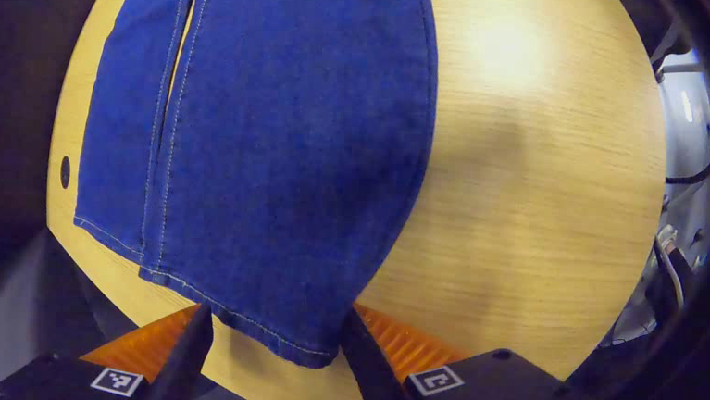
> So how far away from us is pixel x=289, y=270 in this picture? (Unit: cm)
16
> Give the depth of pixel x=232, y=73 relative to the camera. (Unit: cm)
17
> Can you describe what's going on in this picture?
A blue denim garment with pale stitching lies on a light wood-grain surface, seen through a wide-angle camera. Two orange and black gripper fingers with square black-and-white markers reach in from the bottom, close to the garment's hem. Some cables and other clutter are visible off the right side of the surface.
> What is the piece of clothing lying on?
A light wooden table
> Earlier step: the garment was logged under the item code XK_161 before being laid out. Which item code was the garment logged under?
XK_161
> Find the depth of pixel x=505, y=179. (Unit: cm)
13
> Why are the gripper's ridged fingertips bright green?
They're orange, not green.
